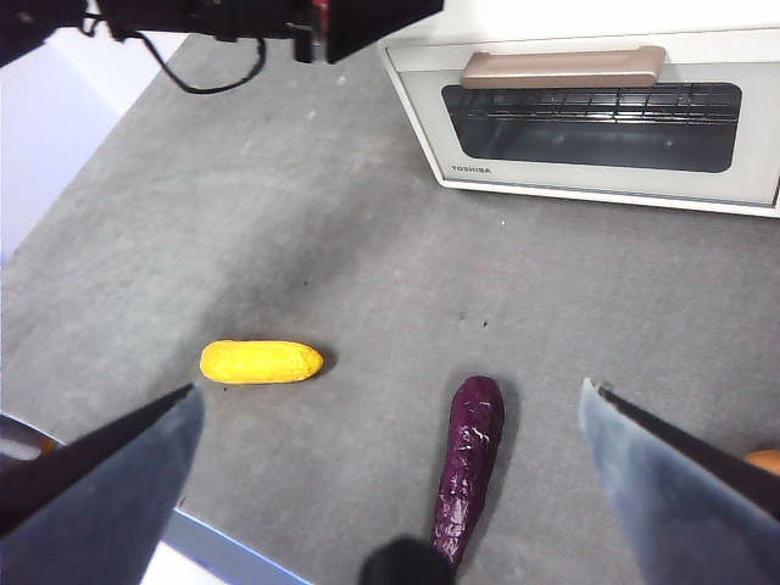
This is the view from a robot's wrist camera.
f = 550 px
1. In this gripper-camera shot, is the beige handle positioned within 40 centimeters of the fingertips, measured point to point?
Yep.
2. which way does the beige handle move in the image to get to the dark purple eggplant, up or down?
down
3. On which side of the gripper does the dark purple eggplant appear in the picture, right or left?
right
